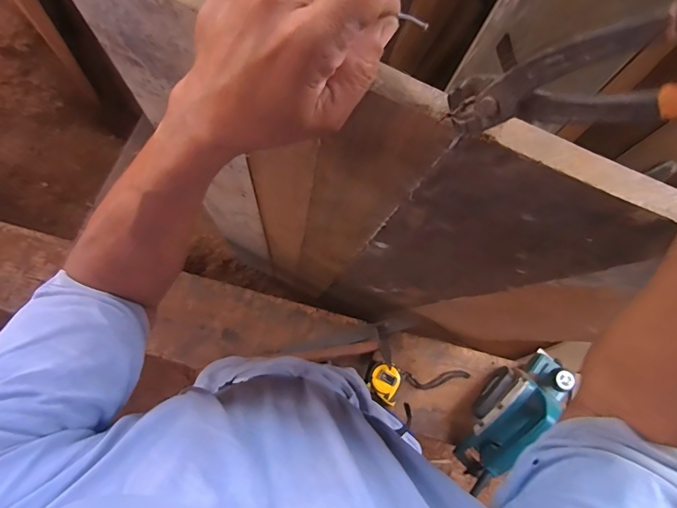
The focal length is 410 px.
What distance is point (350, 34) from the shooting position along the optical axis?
19.6cm

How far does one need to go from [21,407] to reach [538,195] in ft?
1.138

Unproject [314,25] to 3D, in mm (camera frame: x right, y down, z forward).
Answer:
(-11, -104, 187)

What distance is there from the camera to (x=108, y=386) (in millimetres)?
295

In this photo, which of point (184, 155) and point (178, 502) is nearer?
point (178, 502)

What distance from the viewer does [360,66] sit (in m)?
0.221

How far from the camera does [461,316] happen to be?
0.737 metres

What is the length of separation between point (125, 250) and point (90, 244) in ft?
0.123

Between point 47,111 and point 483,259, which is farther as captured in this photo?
point 47,111

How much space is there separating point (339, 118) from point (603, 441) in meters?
0.266

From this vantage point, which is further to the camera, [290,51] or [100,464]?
[100,464]

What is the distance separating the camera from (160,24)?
267 millimetres

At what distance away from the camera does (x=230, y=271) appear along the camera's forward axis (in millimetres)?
1306

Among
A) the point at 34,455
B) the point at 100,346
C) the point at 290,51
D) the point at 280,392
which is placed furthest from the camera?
the point at 280,392

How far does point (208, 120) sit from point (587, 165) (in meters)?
0.224

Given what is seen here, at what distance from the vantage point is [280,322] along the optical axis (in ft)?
2.770

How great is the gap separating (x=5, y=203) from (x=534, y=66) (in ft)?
5.173

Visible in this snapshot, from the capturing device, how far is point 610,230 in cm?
28.5

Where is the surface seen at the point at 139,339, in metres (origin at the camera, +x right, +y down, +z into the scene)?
(-0.166, 0.071, 0.338)

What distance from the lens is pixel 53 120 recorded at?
1168 millimetres

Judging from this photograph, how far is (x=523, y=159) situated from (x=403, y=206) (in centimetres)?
14.5

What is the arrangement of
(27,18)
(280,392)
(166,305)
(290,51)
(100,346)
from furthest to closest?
(27,18), (166,305), (280,392), (100,346), (290,51)

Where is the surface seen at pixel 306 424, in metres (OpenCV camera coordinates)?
(-0.028, 0.149, 0.356)
